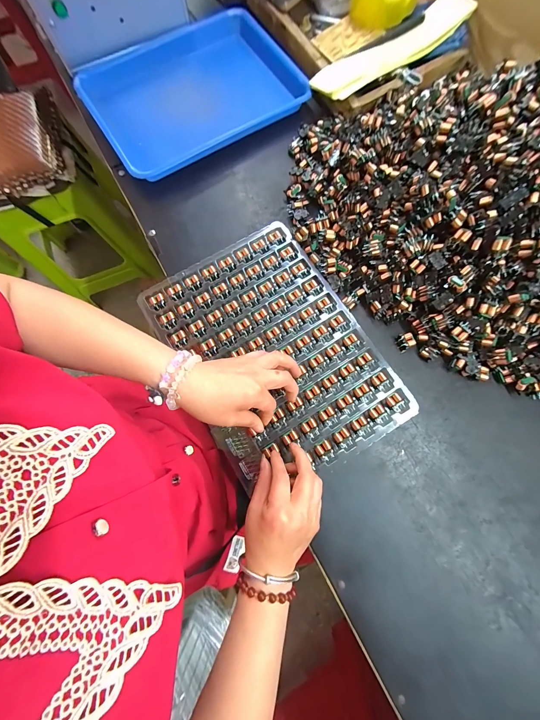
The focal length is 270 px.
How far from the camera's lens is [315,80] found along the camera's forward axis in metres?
0.46

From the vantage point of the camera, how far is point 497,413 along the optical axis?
13.72 inches

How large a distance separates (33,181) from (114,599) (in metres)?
0.95

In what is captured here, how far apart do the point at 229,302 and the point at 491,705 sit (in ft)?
1.82

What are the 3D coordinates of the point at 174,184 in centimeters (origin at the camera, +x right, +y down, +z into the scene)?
(-15.8, -29.2, 46.1)

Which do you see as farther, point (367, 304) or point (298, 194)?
point (298, 194)

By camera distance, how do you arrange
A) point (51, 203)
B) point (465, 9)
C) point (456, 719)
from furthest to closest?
point (51, 203)
point (465, 9)
point (456, 719)

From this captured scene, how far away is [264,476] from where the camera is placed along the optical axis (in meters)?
0.30

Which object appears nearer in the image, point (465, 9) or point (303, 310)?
point (303, 310)

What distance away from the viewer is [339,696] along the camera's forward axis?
673 millimetres

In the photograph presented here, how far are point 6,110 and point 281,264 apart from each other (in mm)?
992

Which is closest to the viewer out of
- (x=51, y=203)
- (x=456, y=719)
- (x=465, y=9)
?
(x=456, y=719)

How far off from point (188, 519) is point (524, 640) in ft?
1.32

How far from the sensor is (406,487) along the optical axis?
329mm

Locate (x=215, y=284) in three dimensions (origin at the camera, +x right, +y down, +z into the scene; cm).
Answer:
(-7.7, -10.6, 38.6)

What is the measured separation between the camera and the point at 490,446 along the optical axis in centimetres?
33.9

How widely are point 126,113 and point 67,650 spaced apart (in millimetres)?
741

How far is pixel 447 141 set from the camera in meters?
0.33

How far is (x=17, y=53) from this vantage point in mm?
1418

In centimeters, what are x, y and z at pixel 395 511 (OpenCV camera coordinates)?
(15.6, 18.7, 32.2)

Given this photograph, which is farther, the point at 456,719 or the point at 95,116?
the point at 95,116

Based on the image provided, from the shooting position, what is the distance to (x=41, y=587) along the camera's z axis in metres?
0.15

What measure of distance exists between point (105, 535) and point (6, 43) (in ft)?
8.03
